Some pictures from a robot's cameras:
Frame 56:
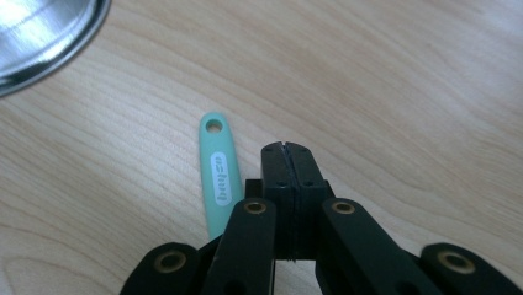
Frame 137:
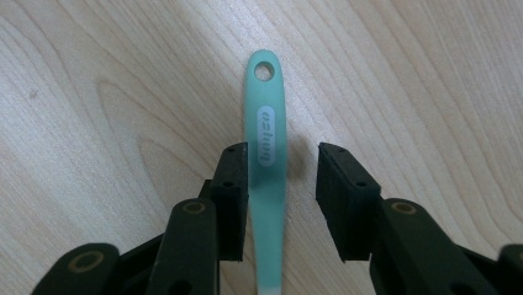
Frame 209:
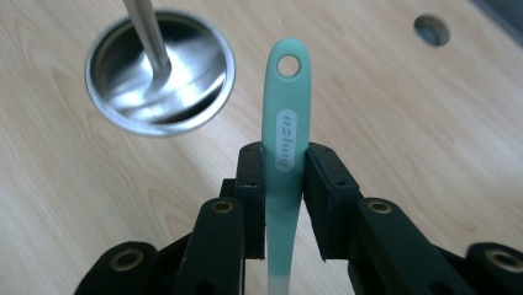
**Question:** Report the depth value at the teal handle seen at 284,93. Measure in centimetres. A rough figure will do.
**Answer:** Its depth is about 9 centimetres.

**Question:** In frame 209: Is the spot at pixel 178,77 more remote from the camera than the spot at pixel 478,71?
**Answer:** No.

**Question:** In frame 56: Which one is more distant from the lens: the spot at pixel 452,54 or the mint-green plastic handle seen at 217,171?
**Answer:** The spot at pixel 452,54 is the farther one.

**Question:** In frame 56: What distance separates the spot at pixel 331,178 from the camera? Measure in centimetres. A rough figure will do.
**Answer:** About 14 centimetres from the camera.

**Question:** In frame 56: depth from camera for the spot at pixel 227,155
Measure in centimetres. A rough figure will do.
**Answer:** That's 13 centimetres.

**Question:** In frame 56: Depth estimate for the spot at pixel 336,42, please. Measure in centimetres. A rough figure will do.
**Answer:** Close to 17 centimetres.

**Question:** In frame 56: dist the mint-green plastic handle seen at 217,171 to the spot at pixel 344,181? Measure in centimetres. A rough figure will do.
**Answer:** Roughly 6 centimetres.

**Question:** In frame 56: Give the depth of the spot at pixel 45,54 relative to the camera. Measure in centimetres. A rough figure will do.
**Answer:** Roughly 14 centimetres.

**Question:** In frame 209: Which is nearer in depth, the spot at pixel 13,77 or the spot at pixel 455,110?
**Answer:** The spot at pixel 13,77 is nearer.

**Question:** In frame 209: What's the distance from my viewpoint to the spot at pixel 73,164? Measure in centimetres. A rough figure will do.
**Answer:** Looks like 24 centimetres.

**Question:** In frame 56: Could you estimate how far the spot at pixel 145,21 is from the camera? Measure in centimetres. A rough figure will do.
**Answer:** 15 centimetres from the camera.

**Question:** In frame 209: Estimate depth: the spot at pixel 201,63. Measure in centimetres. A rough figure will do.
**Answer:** The spot at pixel 201,63 sits about 28 centimetres away.

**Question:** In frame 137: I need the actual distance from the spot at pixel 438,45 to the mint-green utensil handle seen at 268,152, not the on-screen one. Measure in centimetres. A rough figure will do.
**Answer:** approx 9 centimetres

